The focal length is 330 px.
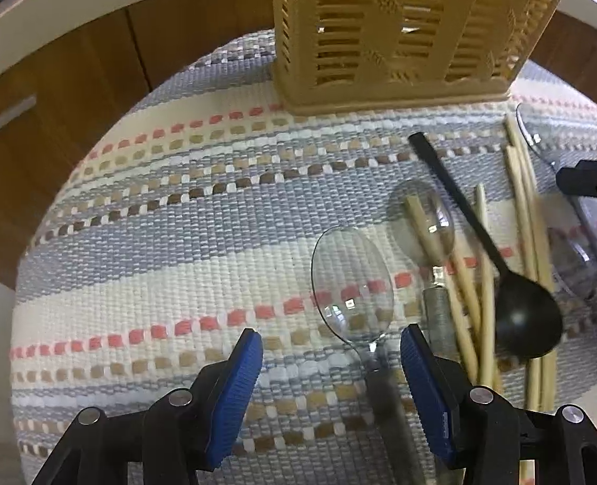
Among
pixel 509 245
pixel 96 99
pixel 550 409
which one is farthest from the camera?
pixel 96 99

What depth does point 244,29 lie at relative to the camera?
241mm

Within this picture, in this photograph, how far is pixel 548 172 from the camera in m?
0.176

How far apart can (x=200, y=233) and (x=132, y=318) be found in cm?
5.5

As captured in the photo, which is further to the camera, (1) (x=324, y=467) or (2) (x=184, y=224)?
(2) (x=184, y=224)

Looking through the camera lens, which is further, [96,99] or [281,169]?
[96,99]

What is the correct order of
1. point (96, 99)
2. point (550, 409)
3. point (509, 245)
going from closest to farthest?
point (550, 409) < point (509, 245) < point (96, 99)

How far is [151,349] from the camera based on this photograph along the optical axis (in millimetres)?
134

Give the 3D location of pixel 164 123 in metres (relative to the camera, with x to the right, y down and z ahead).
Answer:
(-0.091, -0.079, 0.194)

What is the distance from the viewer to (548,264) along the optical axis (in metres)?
0.144

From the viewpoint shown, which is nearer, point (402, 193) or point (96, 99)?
point (402, 193)

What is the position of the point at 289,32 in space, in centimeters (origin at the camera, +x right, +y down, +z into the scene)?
(-0.7, -11.0, 14.4)

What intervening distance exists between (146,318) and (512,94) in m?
0.308

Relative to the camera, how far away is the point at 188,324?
0.139 metres

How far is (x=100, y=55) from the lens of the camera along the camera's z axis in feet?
0.679

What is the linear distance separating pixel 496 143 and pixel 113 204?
9.71 inches

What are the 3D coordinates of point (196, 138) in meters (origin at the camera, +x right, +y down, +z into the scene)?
(-0.063, -0.063, 0.186)

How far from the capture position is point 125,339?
13.6cm

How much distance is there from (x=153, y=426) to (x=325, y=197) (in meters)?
0.131

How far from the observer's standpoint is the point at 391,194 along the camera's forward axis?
0.544 ft

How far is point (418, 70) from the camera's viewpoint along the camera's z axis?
0.171m

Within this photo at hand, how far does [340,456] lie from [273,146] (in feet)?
0.531

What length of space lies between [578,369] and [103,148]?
0.325m
